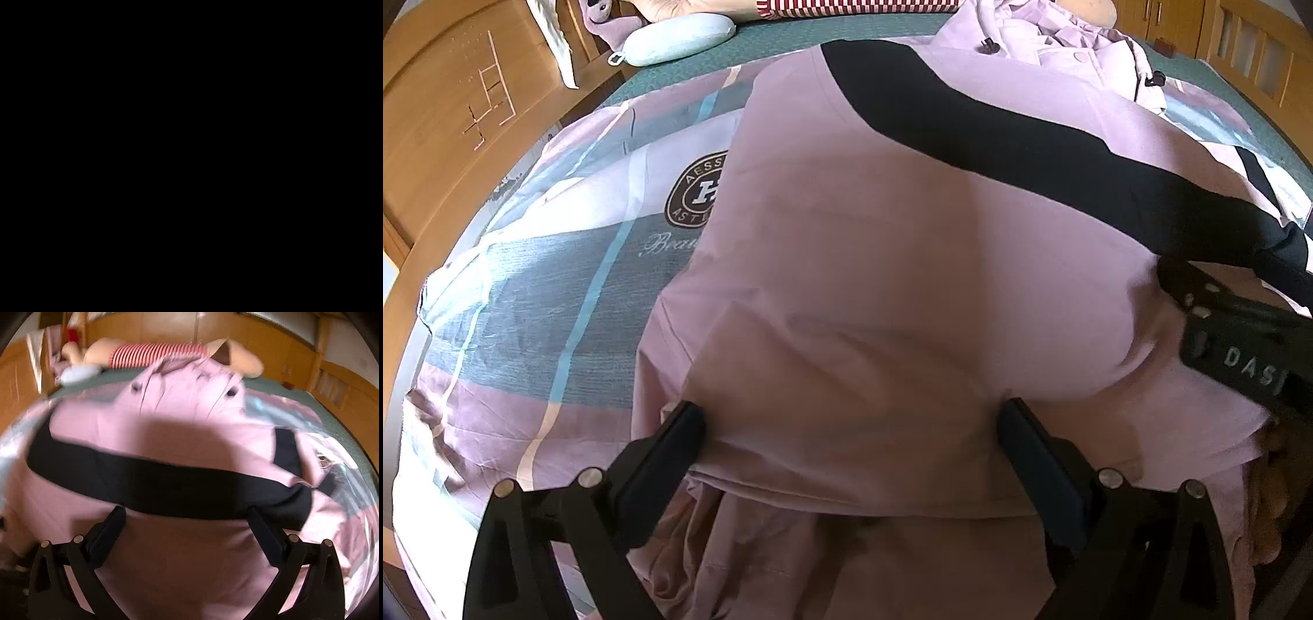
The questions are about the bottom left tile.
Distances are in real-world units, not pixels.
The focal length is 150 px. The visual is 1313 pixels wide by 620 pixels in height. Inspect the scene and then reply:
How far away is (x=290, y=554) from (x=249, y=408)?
0.376 meters

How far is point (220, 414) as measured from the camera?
0.230 meters

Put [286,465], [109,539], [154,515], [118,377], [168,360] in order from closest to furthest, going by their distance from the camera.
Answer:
[109,539]
[154,515]
[286,465]
[168,360]
[118,377]

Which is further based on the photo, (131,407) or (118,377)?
(118,377)

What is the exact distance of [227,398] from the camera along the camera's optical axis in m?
0.234

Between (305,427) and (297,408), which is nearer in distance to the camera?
(305,427)

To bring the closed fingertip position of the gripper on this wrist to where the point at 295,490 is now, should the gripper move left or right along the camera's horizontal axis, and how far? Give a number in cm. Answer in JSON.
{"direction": "right", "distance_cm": 9.6}

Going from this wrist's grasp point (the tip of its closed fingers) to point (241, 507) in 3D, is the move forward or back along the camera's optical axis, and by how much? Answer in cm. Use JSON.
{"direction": "back", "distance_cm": 2.9}

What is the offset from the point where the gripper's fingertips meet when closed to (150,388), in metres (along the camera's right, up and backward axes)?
(-0.072, 0.182, -0.109)

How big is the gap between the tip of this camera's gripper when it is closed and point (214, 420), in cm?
15.1

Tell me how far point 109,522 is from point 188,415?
0.645ft

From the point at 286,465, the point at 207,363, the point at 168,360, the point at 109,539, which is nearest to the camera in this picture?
the point at 109,539

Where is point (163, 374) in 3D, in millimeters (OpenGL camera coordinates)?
(-65, 243, -326)

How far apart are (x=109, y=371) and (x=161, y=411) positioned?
2.513 ft

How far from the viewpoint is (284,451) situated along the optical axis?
145 millimetres

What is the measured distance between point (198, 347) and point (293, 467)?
768 mm

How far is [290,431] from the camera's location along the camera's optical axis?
0.164m

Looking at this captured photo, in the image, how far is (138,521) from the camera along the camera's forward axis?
9.3 cm

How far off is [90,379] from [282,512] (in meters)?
0.948

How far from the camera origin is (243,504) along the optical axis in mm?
101

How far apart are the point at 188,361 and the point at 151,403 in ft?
0.917

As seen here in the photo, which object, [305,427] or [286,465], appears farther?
[305,427]

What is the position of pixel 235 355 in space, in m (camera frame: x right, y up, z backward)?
(0.241, 0.552, -0.542)

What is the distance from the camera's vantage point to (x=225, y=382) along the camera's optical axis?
240 mm

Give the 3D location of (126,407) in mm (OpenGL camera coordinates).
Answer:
(-110, 106, -229)

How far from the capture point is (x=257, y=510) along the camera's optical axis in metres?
0.090

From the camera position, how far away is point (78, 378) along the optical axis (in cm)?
51.9
